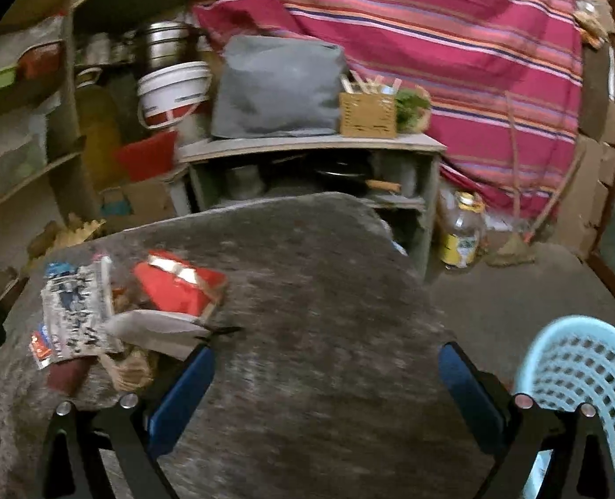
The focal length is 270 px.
How far back from the lens is the spot at pixel (403,320)?
[A] 0.05 meters [B] 0.49 meters [C] 0.11 meters [D] 0.23 meters
-> D
Tell me how far into the scene the spot at pixel (390,161) sits, measured from the camera.
[A] 1.53 meters [B] 0.82 meters
-> B
Please tell me the depth of the spot at pixel (477,472) as seen from the camera.
[A] 0.10 meters [B] 0.02 meters [C] 0.06 meters [D] 0.03 meters
-> A
Between the spot at pixel (213,302) and the spot at pixel (350,104), which is further from where the shot was taken?
[A] the spot at pixel (350,104) [B] the spot at pixel (213,302)
-> A
depth from camera for the spot at pixel (157,350)
[A] 0.13 meters [B] 0.19 meters [C] 0.27 meters [D] 0.09 meters
-> B
Depth reading at the spot at pixel (543,249)?
[A] 1.90 meters [B] 1.11 meters
-> B
